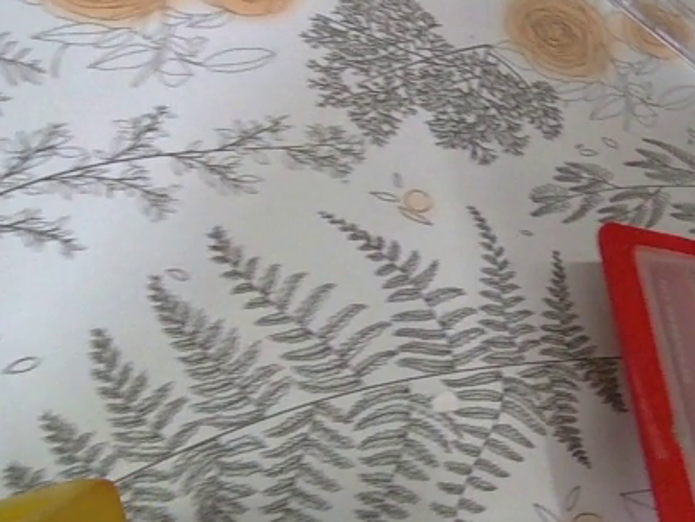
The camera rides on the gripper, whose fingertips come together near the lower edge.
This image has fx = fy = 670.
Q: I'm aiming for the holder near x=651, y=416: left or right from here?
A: Right
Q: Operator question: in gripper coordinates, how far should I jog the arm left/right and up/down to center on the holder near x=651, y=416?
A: Right 5 cm; down 3 cm
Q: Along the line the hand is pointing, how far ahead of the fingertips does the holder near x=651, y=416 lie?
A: 6 cm
